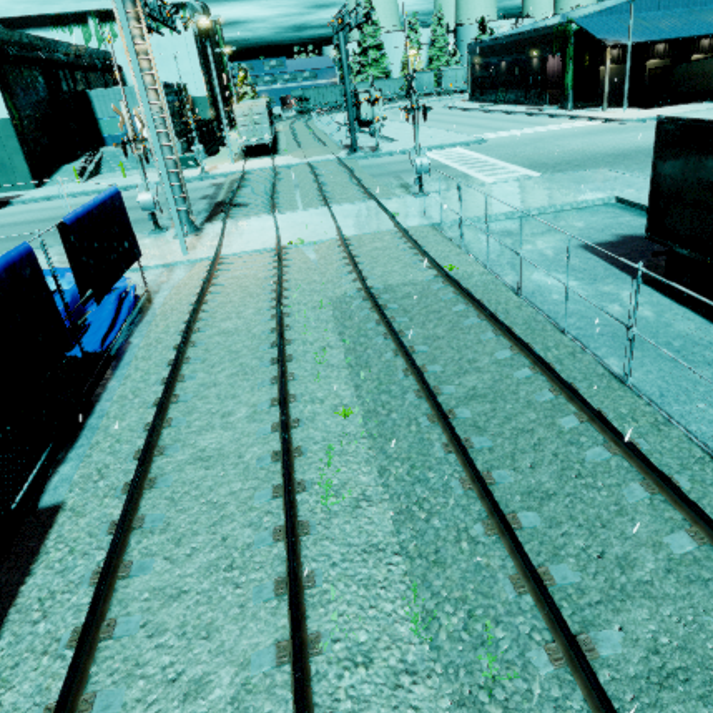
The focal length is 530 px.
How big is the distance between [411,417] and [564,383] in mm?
2505

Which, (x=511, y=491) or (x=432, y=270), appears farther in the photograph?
(x=432, y=270)

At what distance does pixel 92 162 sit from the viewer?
143 feet

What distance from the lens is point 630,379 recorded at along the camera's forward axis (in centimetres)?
848

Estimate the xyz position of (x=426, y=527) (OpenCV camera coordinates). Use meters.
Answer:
(0.86, 2.05, 6.62)

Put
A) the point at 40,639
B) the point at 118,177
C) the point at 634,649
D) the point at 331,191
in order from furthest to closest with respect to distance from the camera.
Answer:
1. the point at 118,177
2. the point at 331,191
3. the point at 40,639
4. the point at 634,649

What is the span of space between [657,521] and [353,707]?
3.86 meters

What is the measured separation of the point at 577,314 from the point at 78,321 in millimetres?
12578

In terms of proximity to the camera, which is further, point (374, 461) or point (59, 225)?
point (59, 225)

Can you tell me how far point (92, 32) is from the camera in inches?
2333

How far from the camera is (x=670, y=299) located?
39.4ft

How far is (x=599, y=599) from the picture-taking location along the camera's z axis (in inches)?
214

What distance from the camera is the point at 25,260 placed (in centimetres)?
889

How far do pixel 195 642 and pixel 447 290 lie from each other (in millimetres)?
9357

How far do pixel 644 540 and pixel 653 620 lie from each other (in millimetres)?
975

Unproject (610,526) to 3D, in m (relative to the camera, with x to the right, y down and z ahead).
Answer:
(2.95, 1.94, 6.18)

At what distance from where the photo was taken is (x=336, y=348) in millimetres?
11146

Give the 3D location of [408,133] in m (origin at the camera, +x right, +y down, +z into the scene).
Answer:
(4.67, -20.04, 45.99)

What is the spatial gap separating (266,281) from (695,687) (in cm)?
1284

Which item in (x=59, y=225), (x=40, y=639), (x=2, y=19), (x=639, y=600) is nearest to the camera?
(x=639, y=600)

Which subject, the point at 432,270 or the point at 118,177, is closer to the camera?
the point at 432,270

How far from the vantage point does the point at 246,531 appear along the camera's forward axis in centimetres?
689

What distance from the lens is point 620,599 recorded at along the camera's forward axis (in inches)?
213
